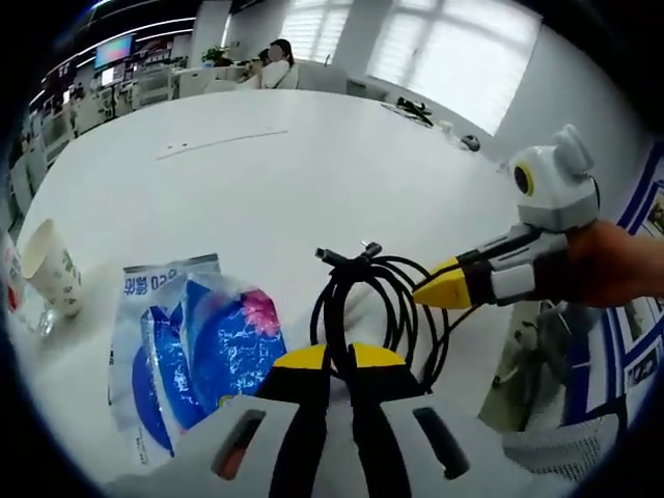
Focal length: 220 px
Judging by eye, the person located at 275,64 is 1515 millimeters from the camera.
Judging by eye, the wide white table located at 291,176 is 315 millimeters from the camera.
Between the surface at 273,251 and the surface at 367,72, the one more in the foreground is the surface at 273,251.
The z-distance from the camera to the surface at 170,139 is 320 millimeters.
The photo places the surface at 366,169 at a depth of 403 millimeters.
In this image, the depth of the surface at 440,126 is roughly 1354 millimeters.
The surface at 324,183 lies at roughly 328 millimeters from the camera.
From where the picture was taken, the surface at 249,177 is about 289 millimeters away.
